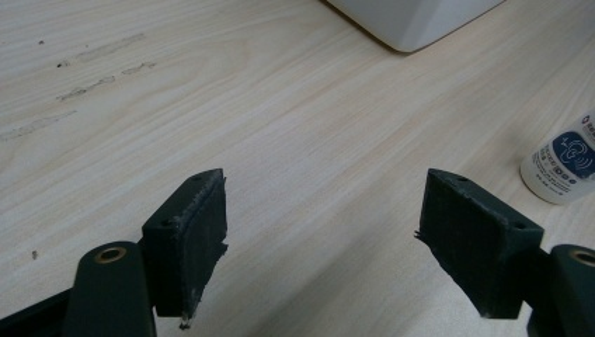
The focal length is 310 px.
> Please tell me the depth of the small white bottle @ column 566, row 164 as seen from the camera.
Looks like 0.142 m.
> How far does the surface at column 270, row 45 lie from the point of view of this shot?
Around 0.197 m.
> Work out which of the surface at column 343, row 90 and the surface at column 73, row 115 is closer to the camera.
The surface at column 73, row 115 is closest.
